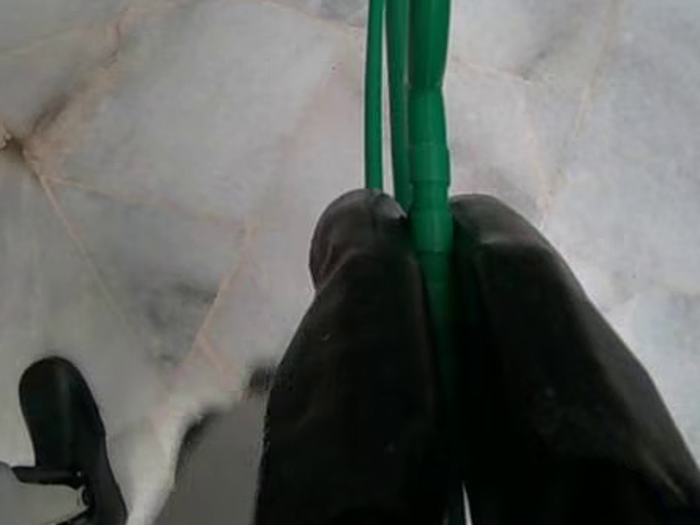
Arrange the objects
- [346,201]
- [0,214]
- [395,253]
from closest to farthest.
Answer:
[395,253] < [346,201] < [0,214]

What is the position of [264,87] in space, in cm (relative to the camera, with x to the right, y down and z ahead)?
(-9.0, -18.4, 65.9)

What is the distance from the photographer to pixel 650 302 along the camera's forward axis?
0.683 m

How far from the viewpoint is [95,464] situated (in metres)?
0.594

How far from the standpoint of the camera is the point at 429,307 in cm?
7.3

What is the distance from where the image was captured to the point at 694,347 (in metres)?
0.688

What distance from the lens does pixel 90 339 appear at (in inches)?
25.77

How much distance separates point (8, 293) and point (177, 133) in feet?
0.795

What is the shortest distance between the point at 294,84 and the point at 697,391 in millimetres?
531

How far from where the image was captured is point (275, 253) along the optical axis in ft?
2.171

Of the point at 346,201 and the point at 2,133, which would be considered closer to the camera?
the point at 346,201

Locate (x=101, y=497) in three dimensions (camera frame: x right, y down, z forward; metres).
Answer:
(-0.229, 0.216, 0.587)

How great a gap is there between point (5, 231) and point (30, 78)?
0.540ft

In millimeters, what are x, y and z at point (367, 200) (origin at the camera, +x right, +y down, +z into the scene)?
(2, -9, 95)

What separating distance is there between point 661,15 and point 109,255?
63.3 centimetres

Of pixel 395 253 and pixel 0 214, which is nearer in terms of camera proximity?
pixel 395 253

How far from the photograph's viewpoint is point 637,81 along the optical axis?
673 millimetres

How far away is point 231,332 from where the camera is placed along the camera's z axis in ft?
2.167

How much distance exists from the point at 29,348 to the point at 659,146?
2.268ft

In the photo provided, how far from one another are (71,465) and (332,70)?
0.460m

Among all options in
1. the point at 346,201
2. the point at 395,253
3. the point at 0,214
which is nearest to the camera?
the point at 395,253

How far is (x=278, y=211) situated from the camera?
26.03 inches
